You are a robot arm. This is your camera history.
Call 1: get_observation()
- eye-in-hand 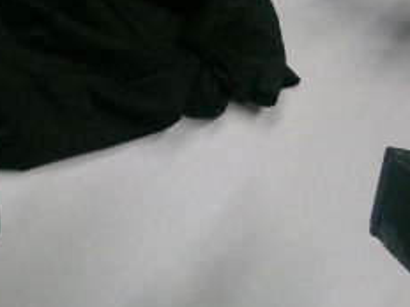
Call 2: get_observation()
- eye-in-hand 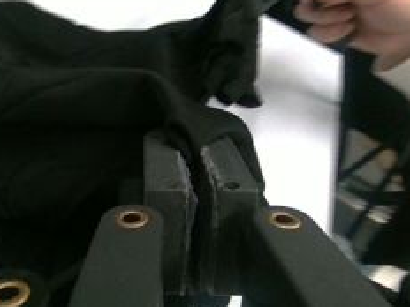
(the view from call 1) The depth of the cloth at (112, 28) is 21.8 cm.
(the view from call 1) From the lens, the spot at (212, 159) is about 20.9 cm away.
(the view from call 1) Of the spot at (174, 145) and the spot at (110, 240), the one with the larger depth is the spot at (174, 145).
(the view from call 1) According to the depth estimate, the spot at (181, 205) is 18.5 cm from the camera.
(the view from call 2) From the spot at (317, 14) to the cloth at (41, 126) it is 26.5 cm.
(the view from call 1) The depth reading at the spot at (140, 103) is 19.7 cm.
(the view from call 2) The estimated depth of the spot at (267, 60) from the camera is 47.0 cm.
